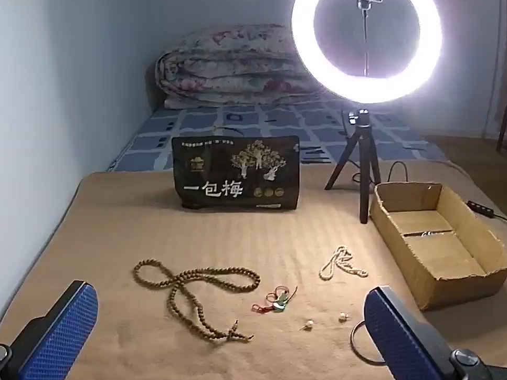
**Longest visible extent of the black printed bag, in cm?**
23.7

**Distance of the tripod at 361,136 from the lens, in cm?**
55.7

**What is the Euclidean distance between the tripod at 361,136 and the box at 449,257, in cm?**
27.2

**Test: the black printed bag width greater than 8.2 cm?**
Yes.

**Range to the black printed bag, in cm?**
60.2

